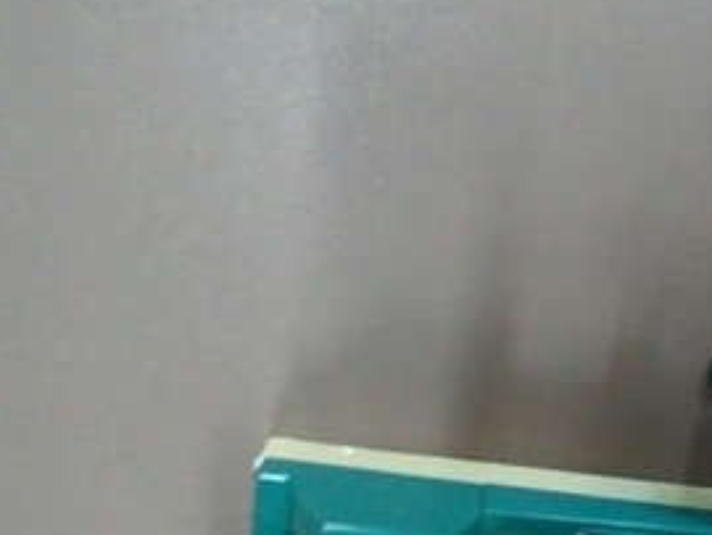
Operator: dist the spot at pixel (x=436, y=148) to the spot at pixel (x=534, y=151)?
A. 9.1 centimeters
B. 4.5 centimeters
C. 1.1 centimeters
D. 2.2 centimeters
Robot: D
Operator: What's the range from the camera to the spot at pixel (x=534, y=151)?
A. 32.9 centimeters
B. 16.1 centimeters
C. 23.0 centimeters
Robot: C
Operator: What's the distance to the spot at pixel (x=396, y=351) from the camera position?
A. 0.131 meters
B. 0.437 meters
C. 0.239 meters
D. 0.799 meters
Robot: C
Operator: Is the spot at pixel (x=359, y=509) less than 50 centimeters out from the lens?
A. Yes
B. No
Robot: A
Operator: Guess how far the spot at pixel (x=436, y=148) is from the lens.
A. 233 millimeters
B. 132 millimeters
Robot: A
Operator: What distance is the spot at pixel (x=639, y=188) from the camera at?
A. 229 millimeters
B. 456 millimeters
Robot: A
